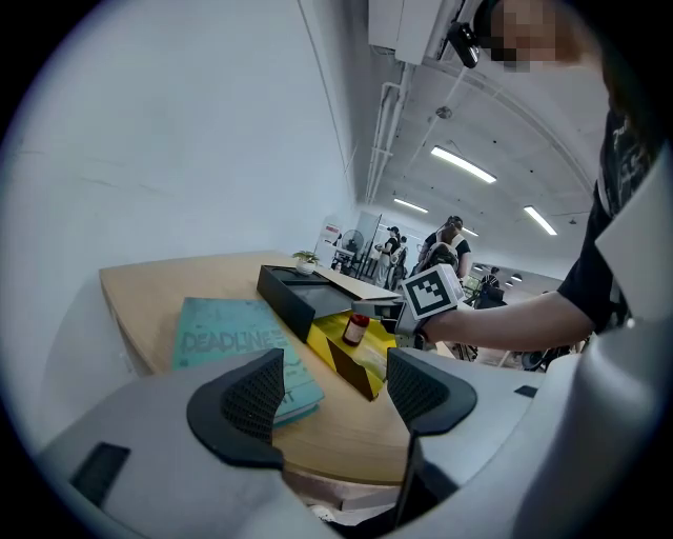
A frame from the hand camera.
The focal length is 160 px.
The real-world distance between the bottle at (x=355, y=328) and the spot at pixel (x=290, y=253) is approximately 1421 mm.
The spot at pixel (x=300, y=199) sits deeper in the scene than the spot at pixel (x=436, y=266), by 1170 mm.
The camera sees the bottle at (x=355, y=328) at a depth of 328 mm.
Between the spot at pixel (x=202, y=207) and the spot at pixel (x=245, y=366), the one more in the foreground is the spot at pixel (x=245, y=366).
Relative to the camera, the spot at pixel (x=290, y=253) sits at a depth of 1615 mm.
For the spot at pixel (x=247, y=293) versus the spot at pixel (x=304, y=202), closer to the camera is the spot at pixel (x=247, y=293).
